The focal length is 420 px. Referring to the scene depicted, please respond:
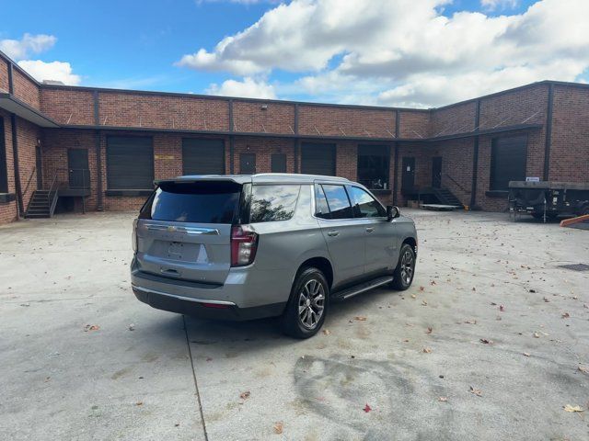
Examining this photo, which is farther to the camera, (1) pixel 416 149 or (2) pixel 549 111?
(1) pixel 416 149

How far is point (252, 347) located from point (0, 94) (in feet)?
41.9

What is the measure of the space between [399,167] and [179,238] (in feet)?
77.8

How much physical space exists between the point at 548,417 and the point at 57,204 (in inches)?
860

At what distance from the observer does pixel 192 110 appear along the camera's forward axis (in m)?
21.9

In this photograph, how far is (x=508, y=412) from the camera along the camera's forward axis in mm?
3160

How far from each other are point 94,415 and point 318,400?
167cm

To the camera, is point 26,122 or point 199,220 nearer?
point 199,220

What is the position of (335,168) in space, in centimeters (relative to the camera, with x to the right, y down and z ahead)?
(242, -307, 2492)

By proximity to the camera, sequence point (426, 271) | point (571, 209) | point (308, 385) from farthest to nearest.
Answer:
point (571, 209)
point (426, 271)
point (308, 385)

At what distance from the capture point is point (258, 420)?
9.95ft

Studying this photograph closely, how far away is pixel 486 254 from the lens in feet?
32.7

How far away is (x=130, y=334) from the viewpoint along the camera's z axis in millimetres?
4711

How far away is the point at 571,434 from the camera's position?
2891 mm

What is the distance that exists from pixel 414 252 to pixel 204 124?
17508mm

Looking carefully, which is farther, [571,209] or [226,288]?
[571,209]

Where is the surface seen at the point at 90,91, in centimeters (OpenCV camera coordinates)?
(-975, -619, 2019)

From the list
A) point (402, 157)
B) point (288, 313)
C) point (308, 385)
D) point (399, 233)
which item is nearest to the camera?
point (308, 385)

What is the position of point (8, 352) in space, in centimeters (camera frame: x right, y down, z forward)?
(-285, 132, 421)

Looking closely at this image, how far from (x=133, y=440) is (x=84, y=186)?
20.2m

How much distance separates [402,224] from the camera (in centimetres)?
645

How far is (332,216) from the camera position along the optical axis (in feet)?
16.6

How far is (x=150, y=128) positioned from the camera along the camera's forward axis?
68.0ft
